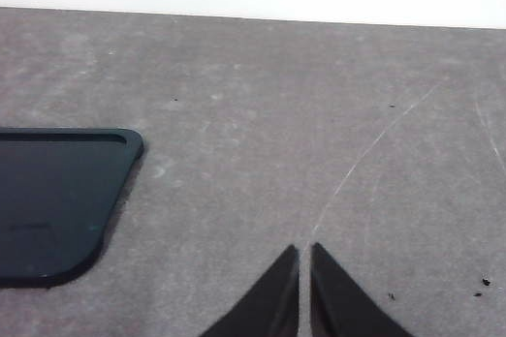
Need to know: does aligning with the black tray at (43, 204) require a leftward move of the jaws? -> yes
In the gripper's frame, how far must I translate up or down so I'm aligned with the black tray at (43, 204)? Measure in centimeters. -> down 6.8
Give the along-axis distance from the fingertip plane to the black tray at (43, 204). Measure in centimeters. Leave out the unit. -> 16.2
